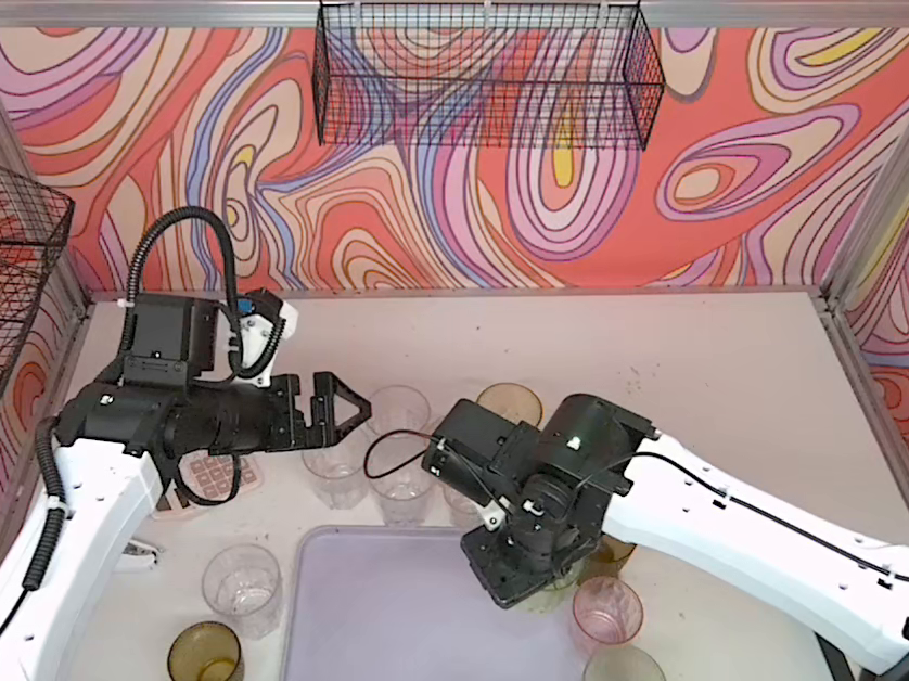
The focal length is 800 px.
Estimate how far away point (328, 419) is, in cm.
69.0
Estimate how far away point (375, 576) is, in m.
0.941
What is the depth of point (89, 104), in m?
1.013
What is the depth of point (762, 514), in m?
0.478
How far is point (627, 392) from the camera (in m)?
1.119
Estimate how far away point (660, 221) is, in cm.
117.7
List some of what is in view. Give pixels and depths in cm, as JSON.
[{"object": "pink transparent cup", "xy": [609, 609], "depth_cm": 89.1}, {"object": "clear cup near tray", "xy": [243, 582], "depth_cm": 91.6}, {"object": "small white clip", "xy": [141, 557], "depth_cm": 93.5}, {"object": "dark amber cup", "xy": [206, 662], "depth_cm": 85.7}]
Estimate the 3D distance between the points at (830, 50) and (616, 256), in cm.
38.3
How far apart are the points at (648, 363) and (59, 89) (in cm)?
86.6
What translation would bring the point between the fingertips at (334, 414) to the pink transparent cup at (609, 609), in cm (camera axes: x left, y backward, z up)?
-29.6, -10.6, -22.4
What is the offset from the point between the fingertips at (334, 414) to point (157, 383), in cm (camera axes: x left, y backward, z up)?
11.4, 18.0, 3.4
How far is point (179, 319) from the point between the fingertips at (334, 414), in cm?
22.2
